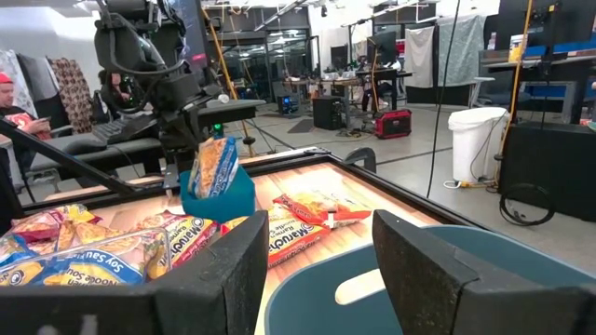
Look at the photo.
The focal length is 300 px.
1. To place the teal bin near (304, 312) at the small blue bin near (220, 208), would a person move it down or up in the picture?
Up.
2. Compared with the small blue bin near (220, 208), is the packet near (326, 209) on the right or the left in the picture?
Right.
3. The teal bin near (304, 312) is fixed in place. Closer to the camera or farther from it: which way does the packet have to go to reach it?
Closer.
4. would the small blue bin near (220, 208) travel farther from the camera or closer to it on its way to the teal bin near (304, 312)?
Closer.
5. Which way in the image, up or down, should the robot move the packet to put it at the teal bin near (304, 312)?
Down.
